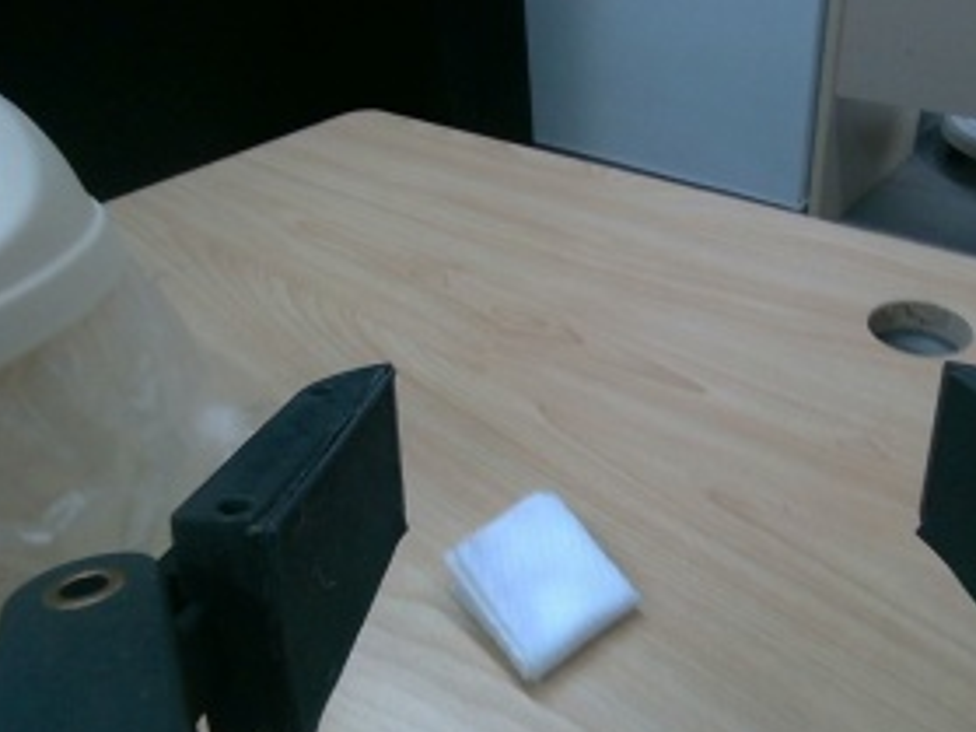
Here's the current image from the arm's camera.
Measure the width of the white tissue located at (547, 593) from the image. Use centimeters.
The white tissue located at (547, 593): about 4.5 cm.
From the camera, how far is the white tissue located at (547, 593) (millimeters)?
245 mm from the camera.
